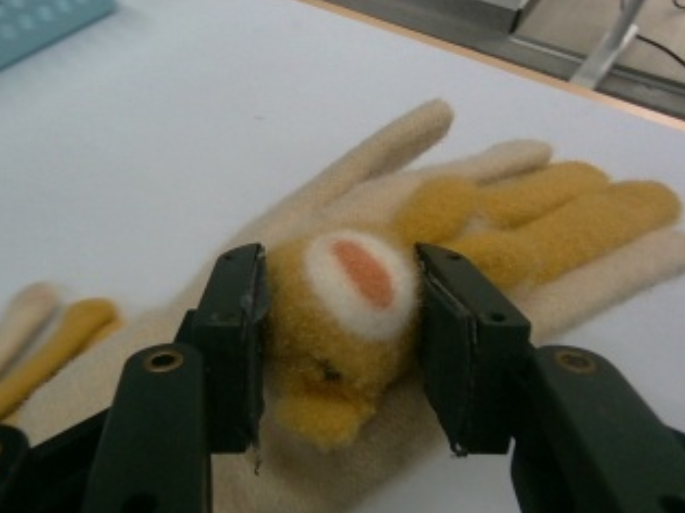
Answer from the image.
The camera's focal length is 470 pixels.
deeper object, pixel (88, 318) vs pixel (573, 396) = Pixel (88, 318)
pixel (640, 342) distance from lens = 21 centimetres
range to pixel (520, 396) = 7 centimetres
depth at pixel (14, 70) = 31 centimetres
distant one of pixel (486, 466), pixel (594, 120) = Pixel (594, 120)
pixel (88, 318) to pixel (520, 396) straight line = 18 centimetres
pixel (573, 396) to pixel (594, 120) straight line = 28 centimetres
